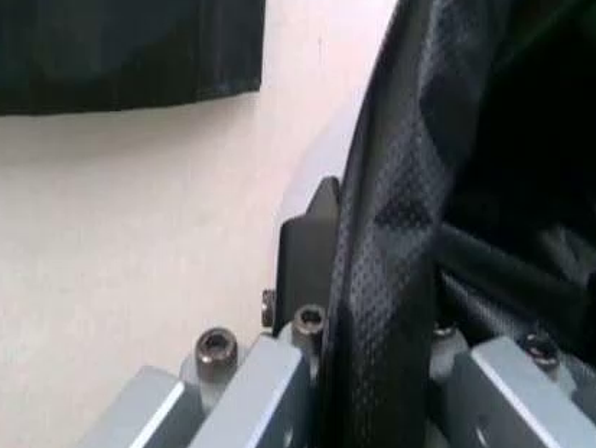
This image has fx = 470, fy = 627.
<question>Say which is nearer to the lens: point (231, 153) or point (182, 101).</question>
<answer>Point (182, 101), by the look of it.</answer>
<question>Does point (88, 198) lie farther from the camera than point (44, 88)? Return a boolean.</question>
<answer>True</answer>
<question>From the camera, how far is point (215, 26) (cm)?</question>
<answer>I'd estimate 42 cm.</answer>
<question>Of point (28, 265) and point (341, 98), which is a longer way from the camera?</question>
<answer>Point (341, 98) is further.</answer>
